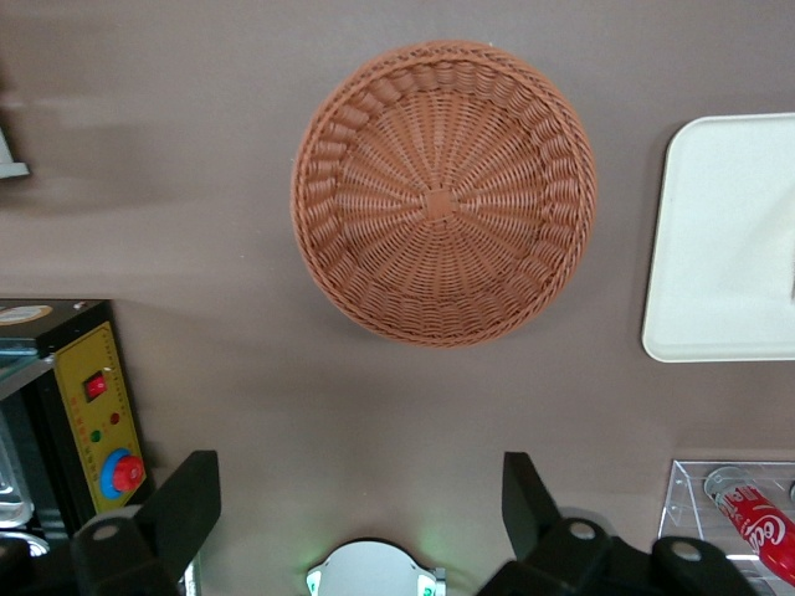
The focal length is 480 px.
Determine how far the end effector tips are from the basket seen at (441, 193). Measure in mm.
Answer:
The fingertips are 382 mm from the basket seen at (441, 193).
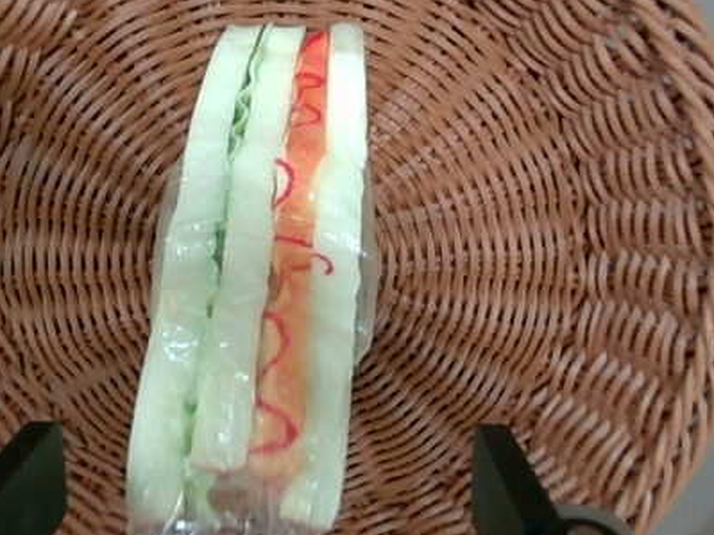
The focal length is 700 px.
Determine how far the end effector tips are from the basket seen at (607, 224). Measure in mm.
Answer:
The fingertips are 149 mm from the basket seen at (607, 224).
